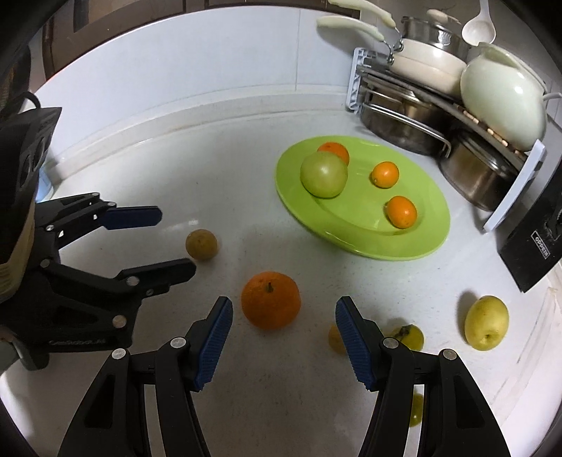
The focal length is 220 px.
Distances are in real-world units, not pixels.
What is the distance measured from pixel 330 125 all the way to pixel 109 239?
0.41m

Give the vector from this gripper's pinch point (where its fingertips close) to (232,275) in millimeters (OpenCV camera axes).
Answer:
(-45, -7, 47)

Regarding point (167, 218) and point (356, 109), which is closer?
point (167, 218)

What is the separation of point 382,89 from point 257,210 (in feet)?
1.00

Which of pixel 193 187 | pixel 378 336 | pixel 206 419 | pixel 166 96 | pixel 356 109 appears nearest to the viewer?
pixel 378 336

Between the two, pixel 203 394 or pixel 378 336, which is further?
pixel 203 394

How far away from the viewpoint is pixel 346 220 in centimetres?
21.1

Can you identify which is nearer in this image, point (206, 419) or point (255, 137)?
point (206, 419)

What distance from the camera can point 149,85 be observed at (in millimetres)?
269

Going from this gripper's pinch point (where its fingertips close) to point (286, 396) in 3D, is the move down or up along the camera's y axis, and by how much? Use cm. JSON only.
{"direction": "down", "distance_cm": 7.0}

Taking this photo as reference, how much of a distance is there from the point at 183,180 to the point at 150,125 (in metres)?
0.21

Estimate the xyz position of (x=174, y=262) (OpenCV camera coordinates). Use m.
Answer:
(-0.070, 0.014, 0.125)

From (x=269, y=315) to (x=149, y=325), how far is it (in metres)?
0.11

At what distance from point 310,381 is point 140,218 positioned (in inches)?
7.25

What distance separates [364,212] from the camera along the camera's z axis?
0.724 feet

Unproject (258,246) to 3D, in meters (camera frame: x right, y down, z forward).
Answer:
(-0.023, 0.005, 0.195)

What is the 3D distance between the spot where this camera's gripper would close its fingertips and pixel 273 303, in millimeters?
8

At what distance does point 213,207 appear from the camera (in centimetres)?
22.4

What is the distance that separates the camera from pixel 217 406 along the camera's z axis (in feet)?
0.37

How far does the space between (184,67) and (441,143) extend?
508 millimetres

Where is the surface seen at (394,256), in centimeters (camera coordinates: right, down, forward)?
(9.4, 1.4, 16.8)

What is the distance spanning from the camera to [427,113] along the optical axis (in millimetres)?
262

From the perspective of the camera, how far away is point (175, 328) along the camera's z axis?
0.15 m

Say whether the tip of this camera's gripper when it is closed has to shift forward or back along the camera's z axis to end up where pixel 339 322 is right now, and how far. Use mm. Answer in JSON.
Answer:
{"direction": "back", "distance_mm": 19}

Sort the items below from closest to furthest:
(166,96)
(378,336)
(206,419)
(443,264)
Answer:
1. (378,336)
2. (206,419)
3. (443,264)
4. (166,96)

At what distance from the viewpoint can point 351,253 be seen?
0.19 meters

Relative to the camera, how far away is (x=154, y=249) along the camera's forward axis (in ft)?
0.62
